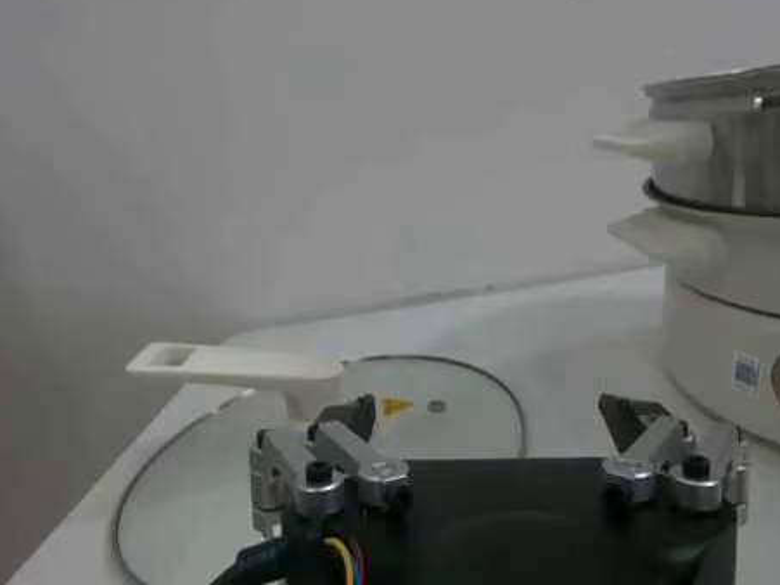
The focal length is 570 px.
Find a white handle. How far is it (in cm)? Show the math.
Location: (303, 376)
Endpoints: (129, 366), (338, 391)
Size in the image = √((338 - 129)² + (391 - 366)²) = 210 px
Actual size ≈ 14.0 cm
Depth = focal length · actual size / size in the image = 570 · 14.0 / 210 = 38.0 cm
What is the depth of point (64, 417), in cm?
74.6
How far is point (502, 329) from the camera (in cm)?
59.6
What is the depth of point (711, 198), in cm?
32.4
